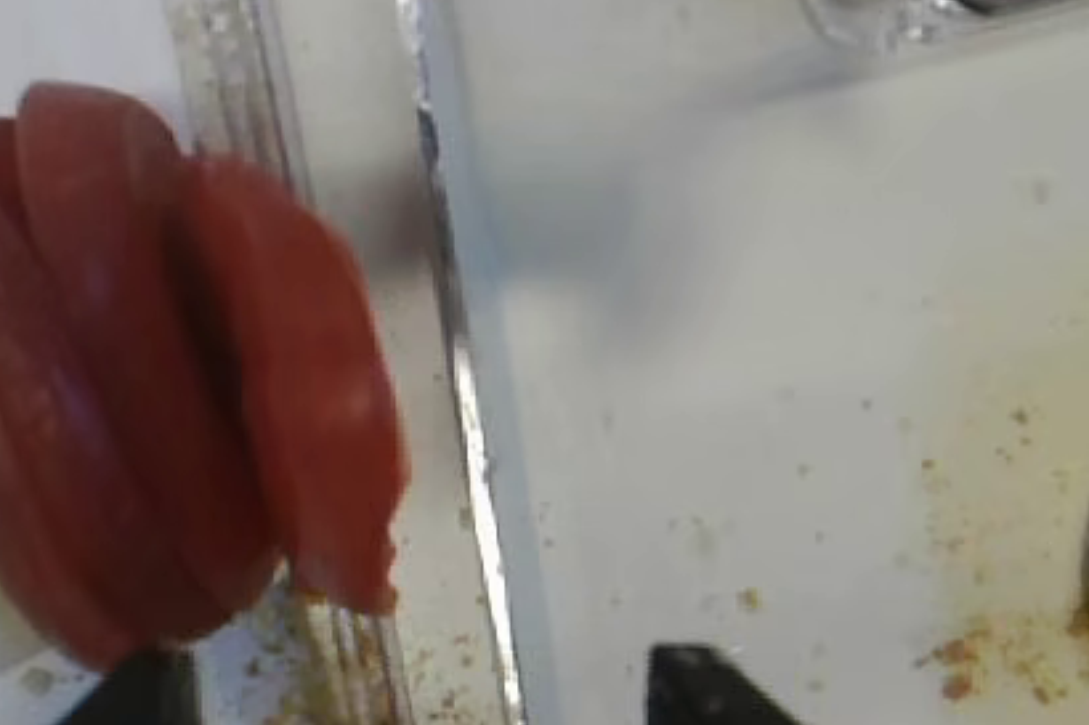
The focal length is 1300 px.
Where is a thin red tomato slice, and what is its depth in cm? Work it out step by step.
Pixel: (280, 277)
Endpoints: (234, 159), (391, 605)
Span in the image = √((391 - 234)² + (605 - 159)²) = 473 px
Real span ≈ 5.8 cm
Distance from the camera = focal length × real span / span in the image = 1300 × 5.8 / 473 = 15.9 cm
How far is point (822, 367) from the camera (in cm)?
22.5
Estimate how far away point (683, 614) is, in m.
0.235
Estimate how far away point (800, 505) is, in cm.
23.1
